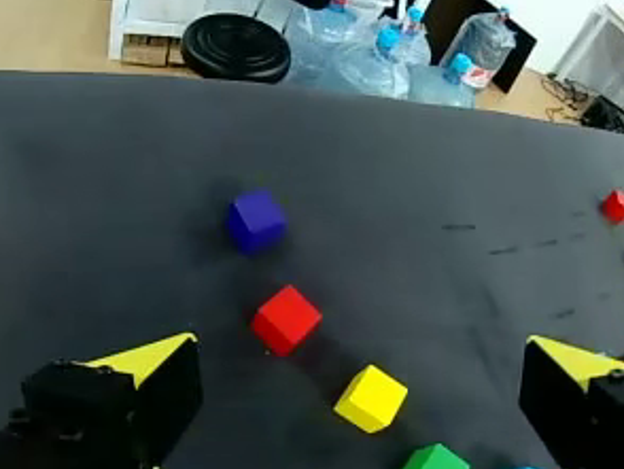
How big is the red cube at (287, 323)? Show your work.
Actual size ≈ 3.1 cm
Opposite edges: (266, 302), (302, 338)
Apparent size = √((302 - 266)² + (338 - 302)²) = 51 px
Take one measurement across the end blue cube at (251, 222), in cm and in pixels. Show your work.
Actual size ≈ 3.9 cm
Opposite edges: (230, 233), (280, 208)
Apparent size = √((280 - 230)² + (233 - 208)²) = 56 px
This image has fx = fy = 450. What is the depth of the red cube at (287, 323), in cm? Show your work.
Distance from the camera = focal length × actual size / apparent size = 450 × 3.1 / 51 = 27.4 cm
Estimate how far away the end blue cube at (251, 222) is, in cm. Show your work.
Distance from the camera = focal length × actual size / apparent size = 450 × 3.9 / 56 = 31.3 cm
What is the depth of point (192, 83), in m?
0.41
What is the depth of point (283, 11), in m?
1.34
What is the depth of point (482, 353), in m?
0.34
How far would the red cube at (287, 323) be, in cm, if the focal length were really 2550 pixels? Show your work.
Distance from the camera = focal length × actual size / apparent size = 2550 × 3.1 / 51 = 155.0 cm
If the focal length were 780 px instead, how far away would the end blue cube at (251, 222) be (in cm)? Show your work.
Distance from the camera = focal length × actual size / apparent size = 780 × 3.9 / 56 = 54.3 cm
